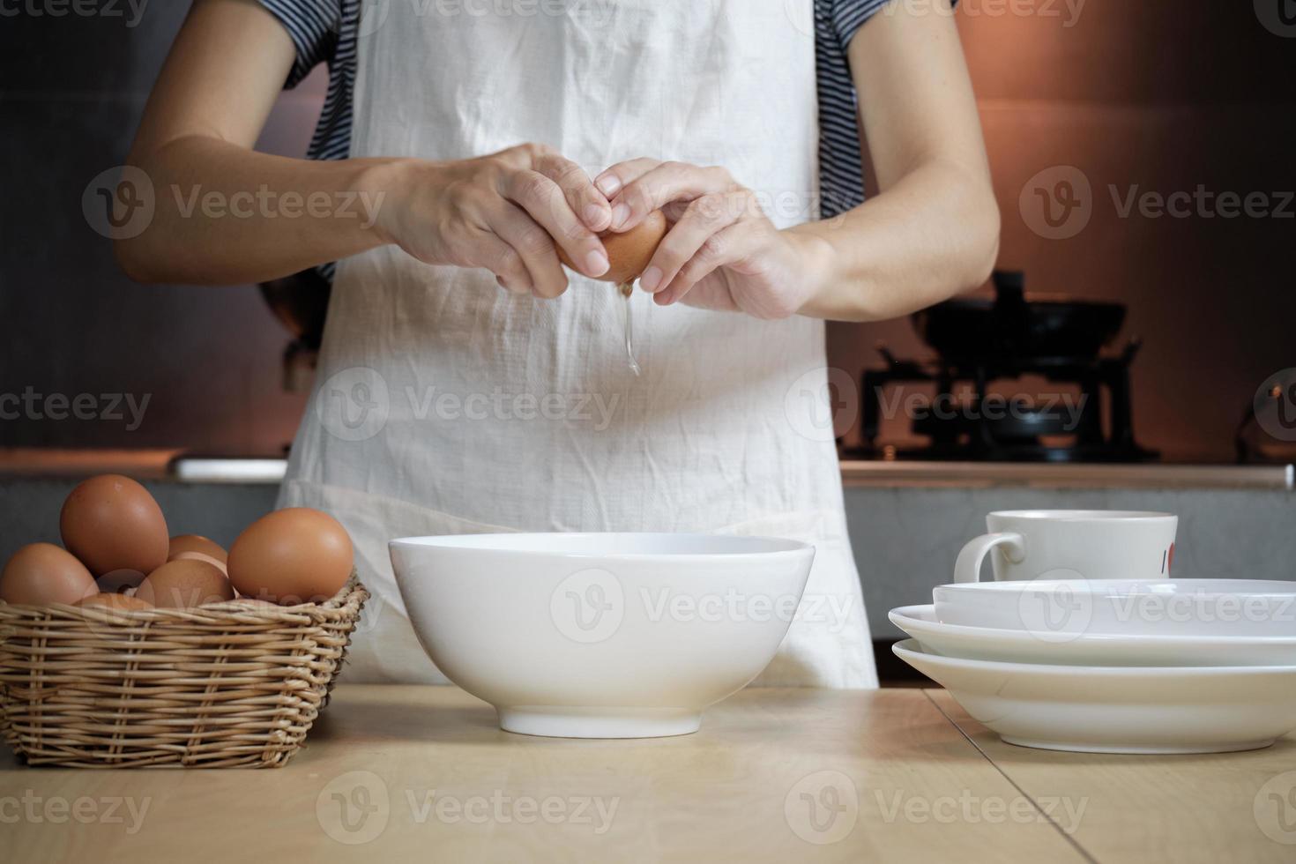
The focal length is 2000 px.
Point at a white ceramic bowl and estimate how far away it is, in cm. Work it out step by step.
Position in the image: (600, 623)
Edge pixels: (410, 620), (787, 623)
Span in the image = √((787 - 410)² + (623 - 620)²) = 377 px
Physical span ≈ 16.8 cm
Distance = focal length × physical span / span in the image = 2000 × 16.8 / 377 = 89.1 cm
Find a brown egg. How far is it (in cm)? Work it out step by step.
Position in the image: (292, 557)
Edge pixels: (229, 566), (352, 548)
Span in the image = √((352 - 229)² + (566 - 548)²) = 124 px
Physical span ≈ 5.6 cm
Distance = focal length × physical span / span in the image = 2000 × 5.6 / 124 = 90.3 cm
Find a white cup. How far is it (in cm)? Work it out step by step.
Position in the image: (1070, 544)
Edge pixels: (959, 552), (1172, 541)
Span in the image = √((1172 - 959)² + (552 - 541)²) = 213 px
Physical span ≈ 10.9 cm
Distance = focal length × physical span / span in the image = 2000 × 10.9 / 213 = 102.3 cm
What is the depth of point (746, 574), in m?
0.89
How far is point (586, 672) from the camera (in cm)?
89.3
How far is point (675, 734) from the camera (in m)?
0.93
